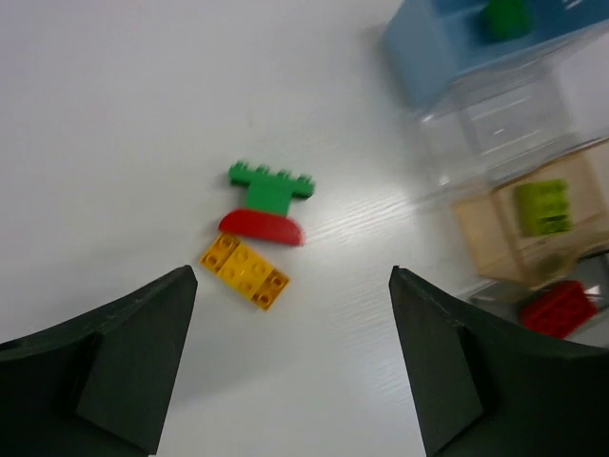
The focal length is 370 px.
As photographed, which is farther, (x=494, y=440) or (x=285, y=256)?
(x=285, y=256)

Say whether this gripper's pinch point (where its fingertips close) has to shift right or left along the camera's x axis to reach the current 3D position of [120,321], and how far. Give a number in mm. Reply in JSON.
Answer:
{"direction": "left", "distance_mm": 40}

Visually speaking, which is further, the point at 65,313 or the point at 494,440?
the point at 65,313

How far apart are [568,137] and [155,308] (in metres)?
0.395

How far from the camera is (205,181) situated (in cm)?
29.6

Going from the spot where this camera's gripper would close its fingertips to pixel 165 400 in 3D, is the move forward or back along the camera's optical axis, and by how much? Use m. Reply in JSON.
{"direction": "back", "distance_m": 0.029}

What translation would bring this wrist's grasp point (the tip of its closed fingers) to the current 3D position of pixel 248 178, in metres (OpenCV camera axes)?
(-0.036, -0.055, 0.123)

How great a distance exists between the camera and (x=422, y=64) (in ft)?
0.933

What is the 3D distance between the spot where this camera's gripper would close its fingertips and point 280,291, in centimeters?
13.7

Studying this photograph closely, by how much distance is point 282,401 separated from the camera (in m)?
0.296

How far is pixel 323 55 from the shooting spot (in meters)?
0.317

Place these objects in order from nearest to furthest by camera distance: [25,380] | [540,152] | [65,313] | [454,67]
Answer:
[25,380], [454,67], [65,313], [540,152]

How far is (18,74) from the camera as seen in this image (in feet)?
0.917

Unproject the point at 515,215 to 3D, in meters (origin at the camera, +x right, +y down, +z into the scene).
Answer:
(0.189, -0.012, 0.337)

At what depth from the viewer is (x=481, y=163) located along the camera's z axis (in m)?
0.335

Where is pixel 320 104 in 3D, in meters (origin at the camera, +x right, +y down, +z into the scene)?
(0.010, -0.105, 0.314)

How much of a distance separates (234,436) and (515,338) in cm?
27.4

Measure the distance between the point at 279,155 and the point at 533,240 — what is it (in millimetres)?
243

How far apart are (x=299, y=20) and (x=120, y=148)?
0.597ft

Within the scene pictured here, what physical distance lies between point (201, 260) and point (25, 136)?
0.535 ft

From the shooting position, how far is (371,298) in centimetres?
31.2

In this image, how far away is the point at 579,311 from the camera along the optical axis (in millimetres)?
313

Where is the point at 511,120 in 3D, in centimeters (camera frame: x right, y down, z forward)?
(18.8, -10.0, 34.2)

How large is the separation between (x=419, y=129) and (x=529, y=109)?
0.373 feet

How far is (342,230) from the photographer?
31.2 cm

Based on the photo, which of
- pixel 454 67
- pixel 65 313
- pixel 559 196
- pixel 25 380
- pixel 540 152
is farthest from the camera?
pixel 540 152

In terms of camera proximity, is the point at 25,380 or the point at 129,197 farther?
the point at 129,197
